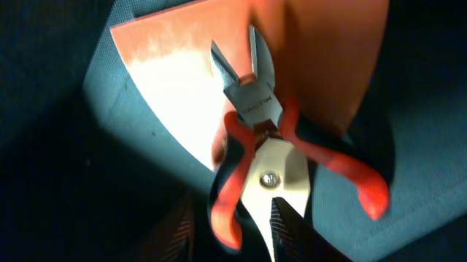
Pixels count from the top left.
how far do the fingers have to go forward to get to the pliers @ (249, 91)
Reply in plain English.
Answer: Along the gripper's pointing direction, the pliers @ (249, 91) lies ahead of the fingertips by 1.6 cm.
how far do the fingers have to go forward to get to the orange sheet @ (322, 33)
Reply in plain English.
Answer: Along the gripper's pointing direction, the orange sheet @ (322, 33) lies ahead of the fingertips by 1.7 cm.
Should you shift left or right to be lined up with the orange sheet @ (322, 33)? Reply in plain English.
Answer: The side of the gripper that the orange sheet @ (322, 33) is on is the right.
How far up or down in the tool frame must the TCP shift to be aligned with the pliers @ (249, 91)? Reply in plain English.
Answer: The TCP, moving up or down in the end effector's frame to center on the pliers @ (249, 91), needs to go 4.7 cm up.
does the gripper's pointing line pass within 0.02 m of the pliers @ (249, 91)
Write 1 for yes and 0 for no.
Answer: 0
